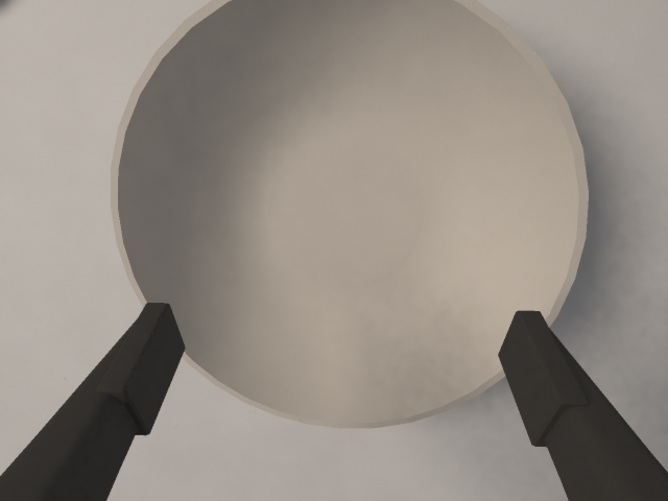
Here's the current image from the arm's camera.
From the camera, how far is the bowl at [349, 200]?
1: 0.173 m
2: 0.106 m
1

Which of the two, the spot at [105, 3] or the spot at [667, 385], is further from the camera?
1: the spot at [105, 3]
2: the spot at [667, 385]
2

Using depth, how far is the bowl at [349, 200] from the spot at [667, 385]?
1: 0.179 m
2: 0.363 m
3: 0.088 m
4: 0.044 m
1

